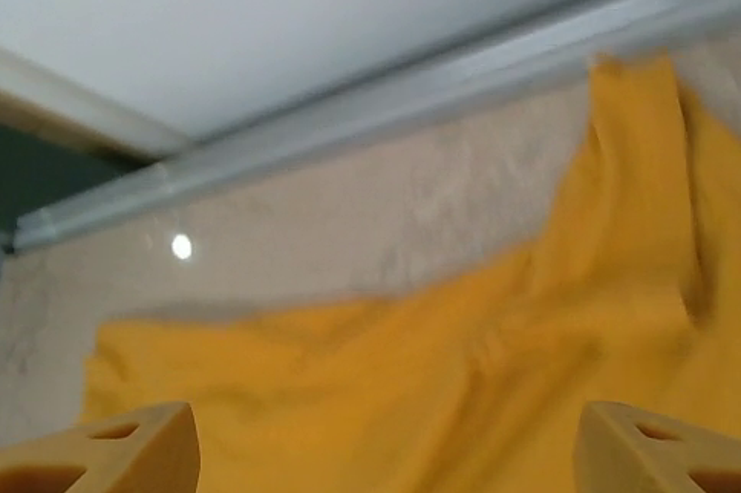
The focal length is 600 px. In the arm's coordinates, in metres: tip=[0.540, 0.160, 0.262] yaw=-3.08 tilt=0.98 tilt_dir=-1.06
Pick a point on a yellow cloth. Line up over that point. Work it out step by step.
Yellow cloth: pixel (388, 438)
Where the gripper would land: (664, 446)
Offset right in the image ≈ -0.148 m
Offset up in the image ≈ 0.005 m
Image right, in the arm's axes = (cos(yaw), sin(yaw)) = (cos(-3.08), sin(-3.08)) = (-0.998, -0.062)
Image up, in the arm's axes = (-sin(yaw), cos(yaw)) = (0.062, -0.998)
Move = offset right · image right + offset up · image up = -0.148 · (-0.998, -0.062) + 0.005 · (0.062, -0.998) = (0.148, 0.004) m
New position = tip + move = (0.540, 0.160) + (0.148, 0.004) = (0.688, 0.164) m
Distance to move = √(0.148² + 0.004²) = 0.148 m
Lined up to begin with (within 0.02 m)? 0.148 ≥ 0.02, so no
